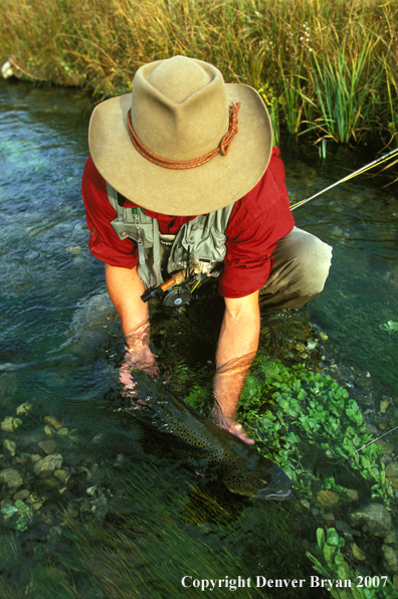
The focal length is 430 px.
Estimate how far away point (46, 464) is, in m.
2.25
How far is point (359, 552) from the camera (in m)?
1.89
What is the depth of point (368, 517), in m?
1.98
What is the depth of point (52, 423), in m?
2.44
